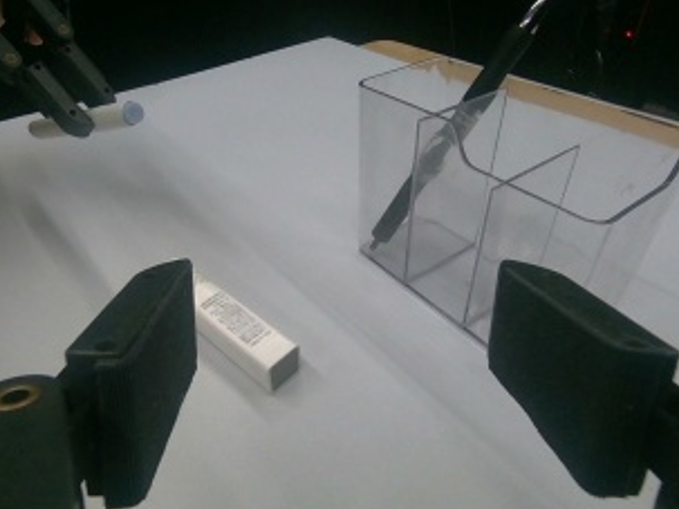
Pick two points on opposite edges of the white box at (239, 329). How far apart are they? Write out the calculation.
True size ≈ 2.4 cm
Edge pixels: (221, 351), (255, 312)
Size in the image = sqrt((255 - 221)^2 + (351 - 312)^2) = 52 px
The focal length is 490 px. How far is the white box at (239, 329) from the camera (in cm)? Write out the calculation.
Distance = focal length * true size / size in the image = 490 * 2.4 / 52 = 22.6 cm
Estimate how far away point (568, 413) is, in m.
0.076
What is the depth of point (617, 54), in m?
1.830
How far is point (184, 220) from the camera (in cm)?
33.4
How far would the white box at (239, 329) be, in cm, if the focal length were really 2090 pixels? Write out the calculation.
Distance = focal length * true size / size in the image = 2090 * 2.4 / 52 = 96.5 cm
